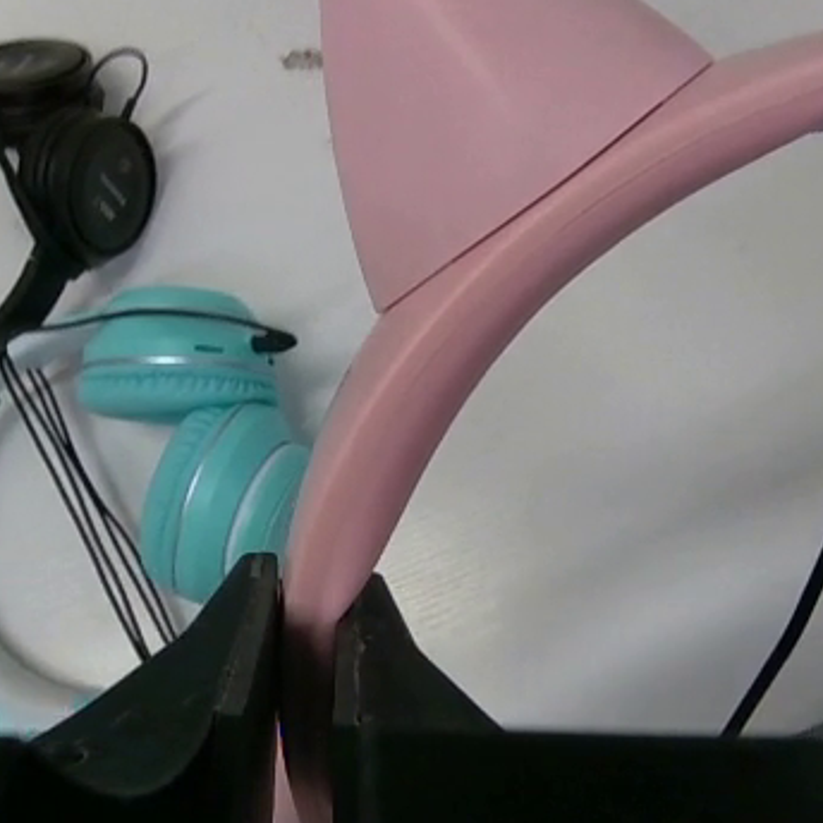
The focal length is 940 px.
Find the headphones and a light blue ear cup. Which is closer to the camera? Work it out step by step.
Headphones: at (29, 99), depth ≈ 43.8 cm
Light blue ear cup: at (221, 498), depth ≈ 36.4 cm
Depths: 36.4 < 43.8
Answer: light blue ear cup
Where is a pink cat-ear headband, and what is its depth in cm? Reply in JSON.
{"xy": [465, 27], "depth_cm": 10.5}
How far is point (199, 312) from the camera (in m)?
0.375
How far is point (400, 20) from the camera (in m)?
0.109
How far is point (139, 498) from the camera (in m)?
0.445
